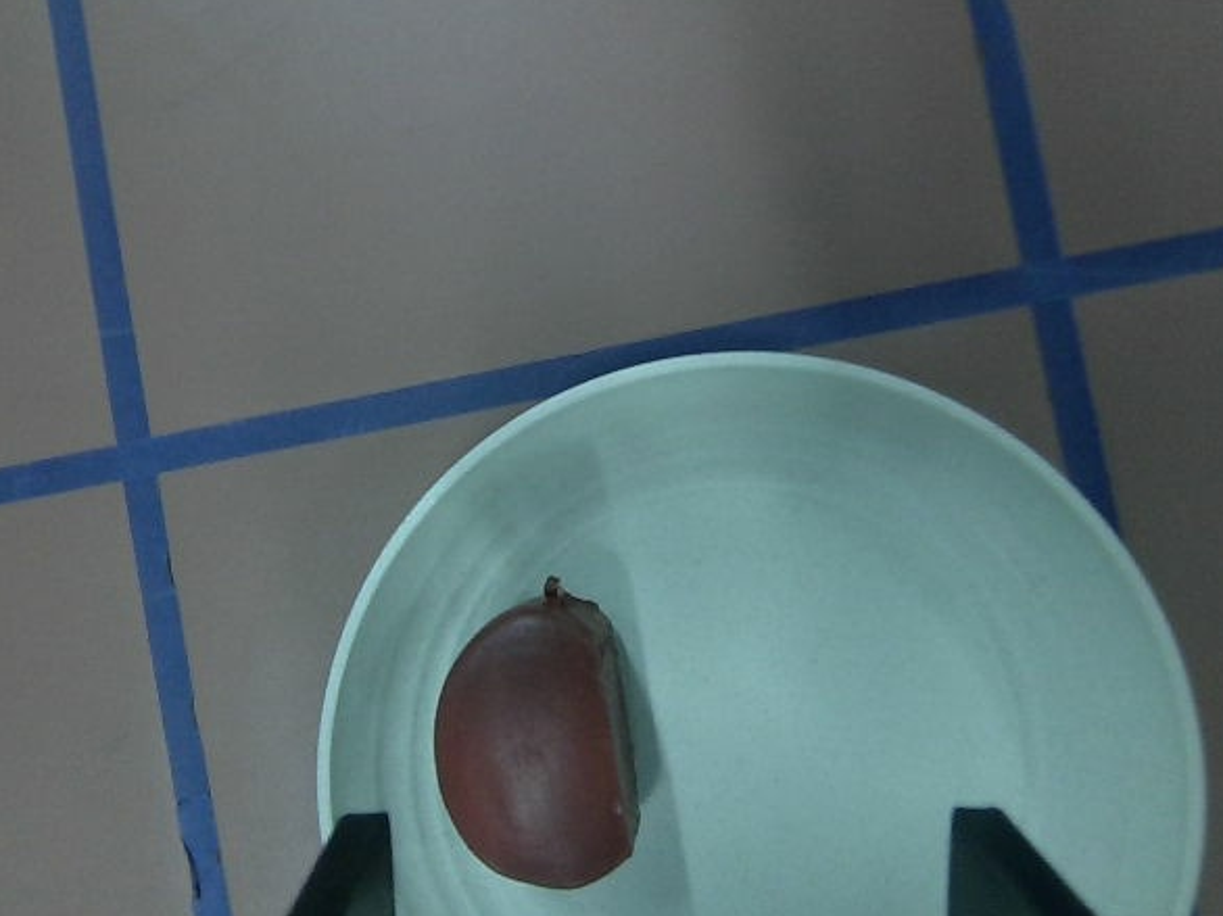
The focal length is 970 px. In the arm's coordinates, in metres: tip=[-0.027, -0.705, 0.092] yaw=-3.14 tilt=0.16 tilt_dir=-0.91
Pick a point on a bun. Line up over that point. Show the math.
Bun: at (537, 741)
Where the gripper would land: (672, 727)
Gap right in the picture ≈ -0.028 m
Gap up in the picture ≈ 0.005 m
Picture right, in the arm's axes = (cos(yaw), sin(yaw)) = (cos(-3.14), sin(-3.14)) = (-1.000, -0.002)
Picture up, in the arm's axes = (-sin(yaw), cos(yaw)) = (0.002, -1.000)
Move = gap right × picture right + gap up × picture up = -0.028 × (-1.000, -0.002) + 0.005 × (0.002, -1.000) = (0.028, -0.005) m
Goal = tip + move = (-0.027, -0.705) + (0.028, -0.005) = (0.001, -0.710) m
Length of the move = √(0.028² + (-0.005)²) = 0.028 m
Lined up before moving (within 0.02 m)? 0.028 ≥ 0.02, so no
